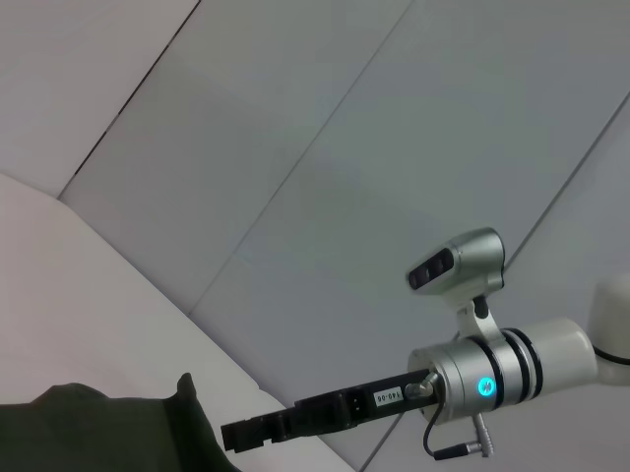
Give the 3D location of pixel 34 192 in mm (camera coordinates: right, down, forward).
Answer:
(-497, -87, 1102)

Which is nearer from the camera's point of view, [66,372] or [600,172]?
[66,372]

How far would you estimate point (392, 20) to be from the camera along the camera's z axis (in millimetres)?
1018

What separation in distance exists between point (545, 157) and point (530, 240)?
0.126m

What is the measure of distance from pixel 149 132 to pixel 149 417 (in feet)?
2.759

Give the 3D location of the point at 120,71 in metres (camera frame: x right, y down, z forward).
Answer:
(-0.349, -0.315, 1.125)

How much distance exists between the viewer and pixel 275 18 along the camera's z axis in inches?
43.35

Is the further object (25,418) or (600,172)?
(600,172)

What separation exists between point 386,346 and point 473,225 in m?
0.223

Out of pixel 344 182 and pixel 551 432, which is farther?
pixel 344 182

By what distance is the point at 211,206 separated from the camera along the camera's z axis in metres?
1.059

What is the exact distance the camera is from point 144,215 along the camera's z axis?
43.47 inches

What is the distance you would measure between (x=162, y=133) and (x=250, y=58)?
215 millimetres

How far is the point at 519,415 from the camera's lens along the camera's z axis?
2.655 ft

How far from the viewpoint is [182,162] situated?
1100 millimetres

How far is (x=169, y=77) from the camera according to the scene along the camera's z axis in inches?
45.38

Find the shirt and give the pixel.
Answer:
[99,433]

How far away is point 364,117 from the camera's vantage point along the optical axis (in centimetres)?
99.7
